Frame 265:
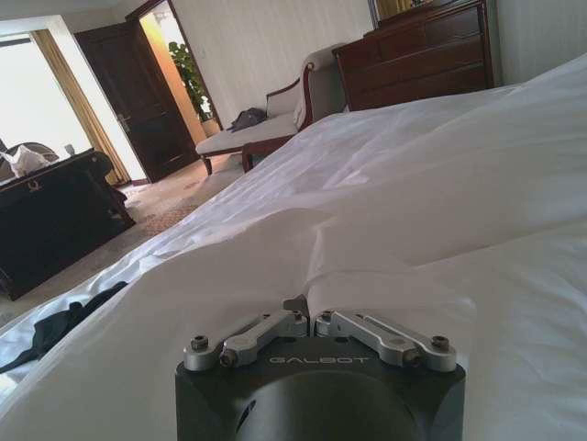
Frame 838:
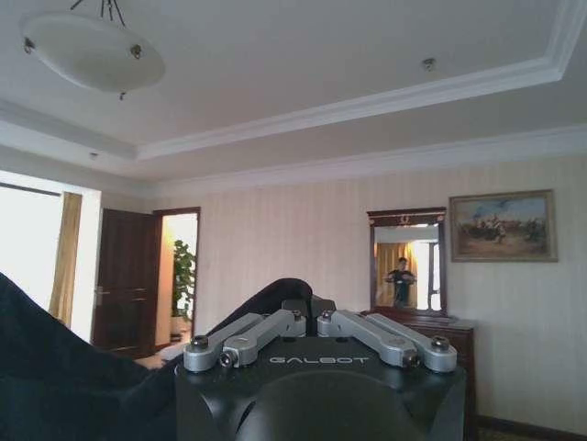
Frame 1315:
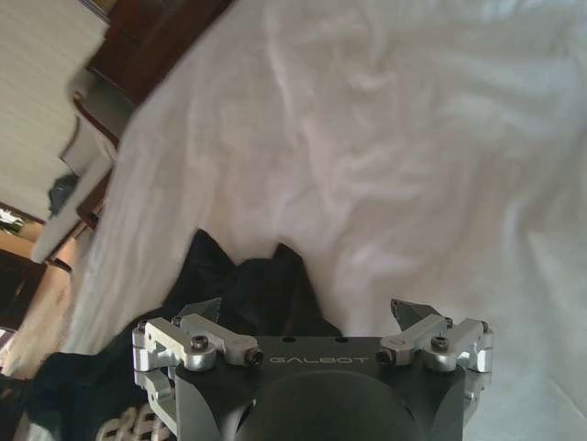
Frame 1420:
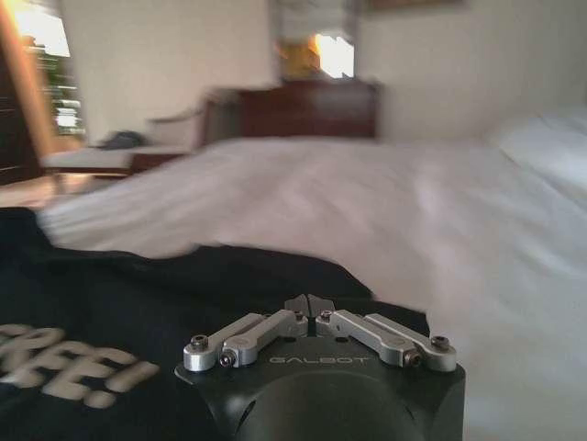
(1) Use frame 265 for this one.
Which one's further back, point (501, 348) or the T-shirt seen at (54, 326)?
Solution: The T-shirt seen at (54, 326).
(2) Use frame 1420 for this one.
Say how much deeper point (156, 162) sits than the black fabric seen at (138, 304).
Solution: 1.3 metres.
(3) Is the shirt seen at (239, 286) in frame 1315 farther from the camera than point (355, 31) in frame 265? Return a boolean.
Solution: False
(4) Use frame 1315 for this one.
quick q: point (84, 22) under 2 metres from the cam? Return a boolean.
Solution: False
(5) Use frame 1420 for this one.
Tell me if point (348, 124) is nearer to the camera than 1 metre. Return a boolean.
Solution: False
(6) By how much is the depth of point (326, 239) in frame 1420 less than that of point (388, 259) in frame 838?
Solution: 3.0 metres.
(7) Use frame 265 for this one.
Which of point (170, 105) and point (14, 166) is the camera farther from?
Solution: Point (170, 105).
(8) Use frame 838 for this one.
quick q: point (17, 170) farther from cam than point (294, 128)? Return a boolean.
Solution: True
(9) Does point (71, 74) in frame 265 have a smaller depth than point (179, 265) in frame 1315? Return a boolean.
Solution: False
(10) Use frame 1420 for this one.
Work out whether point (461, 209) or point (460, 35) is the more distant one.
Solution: Point (460, 35).
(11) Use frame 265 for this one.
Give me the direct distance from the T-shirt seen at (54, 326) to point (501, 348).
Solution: 0.7 metres.
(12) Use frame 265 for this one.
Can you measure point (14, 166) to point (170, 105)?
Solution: 2.5 metres.
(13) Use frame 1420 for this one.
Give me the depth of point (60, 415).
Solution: 0.2 metres.
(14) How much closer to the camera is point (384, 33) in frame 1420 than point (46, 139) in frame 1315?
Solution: 0.5 metres.
